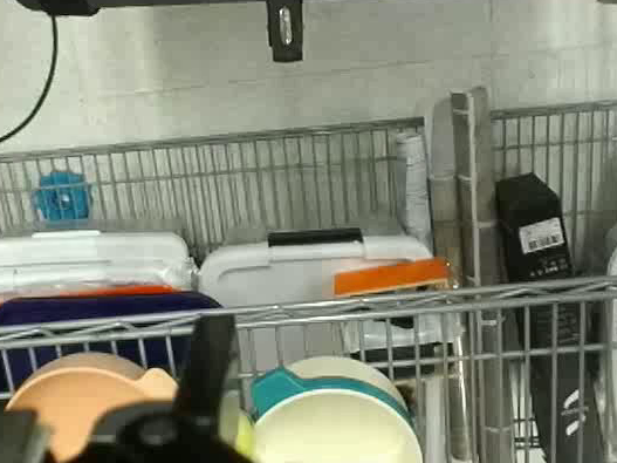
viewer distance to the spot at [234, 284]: 104.6 centimeters.
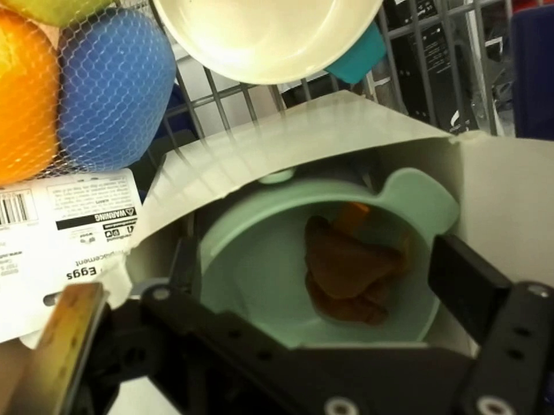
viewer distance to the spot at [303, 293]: 23.8 centimeters.
